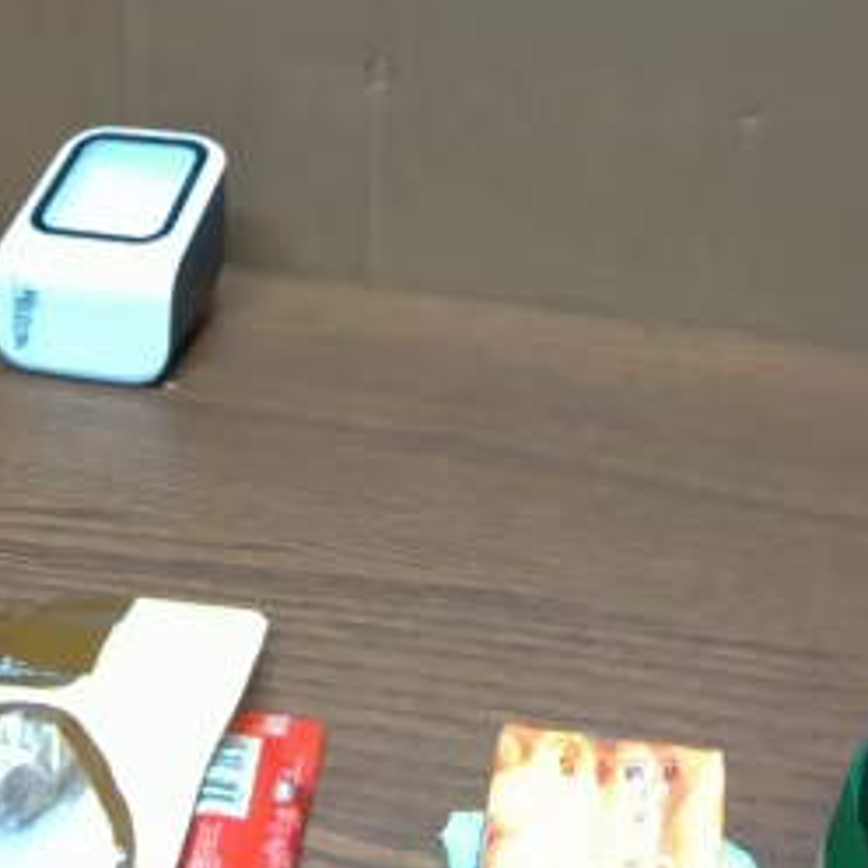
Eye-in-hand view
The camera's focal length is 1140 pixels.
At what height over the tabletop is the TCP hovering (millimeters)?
roughly 185 mm

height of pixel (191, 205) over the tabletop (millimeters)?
roughly 74 mm

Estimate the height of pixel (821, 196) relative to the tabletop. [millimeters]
roughly 80 mm

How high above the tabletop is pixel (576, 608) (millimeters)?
roughly 0 mm

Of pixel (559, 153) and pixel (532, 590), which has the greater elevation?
pixel (559, 153)

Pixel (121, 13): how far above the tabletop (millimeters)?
roughly 140 mm

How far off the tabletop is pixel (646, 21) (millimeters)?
roughly 158 mm

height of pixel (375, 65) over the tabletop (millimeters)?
roughly 124 mm

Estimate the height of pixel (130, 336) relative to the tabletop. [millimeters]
roughly 25 mm

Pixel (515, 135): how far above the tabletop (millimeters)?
roughly 94 mm

